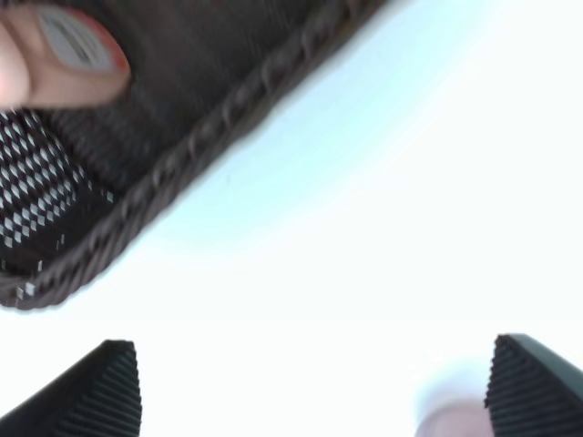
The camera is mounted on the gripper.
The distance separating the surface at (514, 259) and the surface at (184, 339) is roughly 19.1 cm.
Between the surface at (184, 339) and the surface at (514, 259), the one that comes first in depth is the surface at (514, 259).
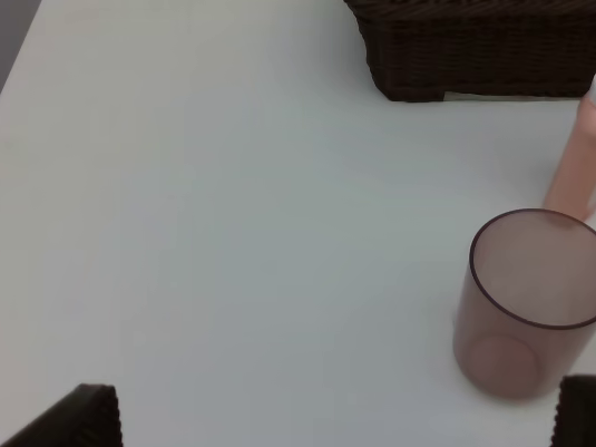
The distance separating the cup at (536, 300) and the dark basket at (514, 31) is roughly 20.2 cm.
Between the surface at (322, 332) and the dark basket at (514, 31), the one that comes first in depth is the surface at (322, 332).
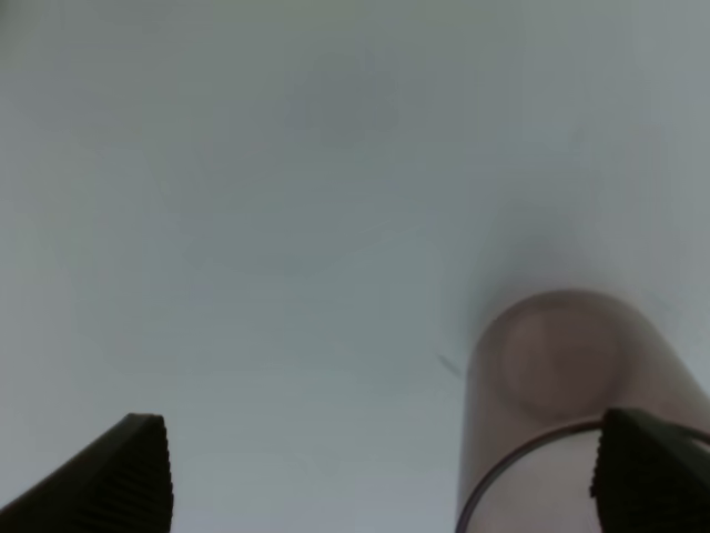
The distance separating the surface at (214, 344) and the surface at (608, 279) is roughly 13.1 cm.
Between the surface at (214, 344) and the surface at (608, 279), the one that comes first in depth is the surface at (608, 279).
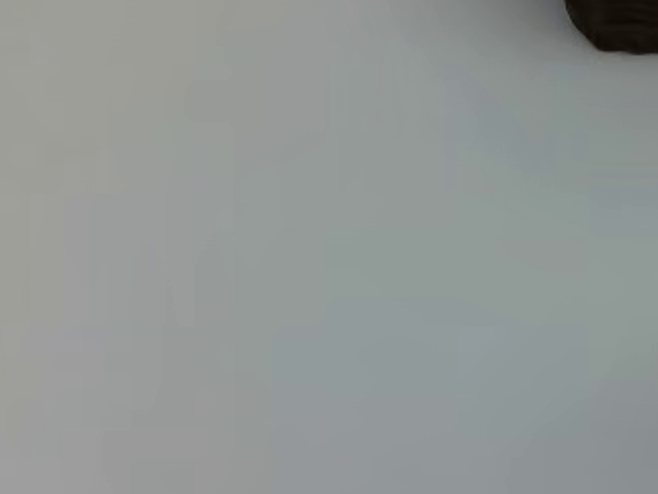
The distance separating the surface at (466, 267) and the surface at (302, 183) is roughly 8.2 cm.
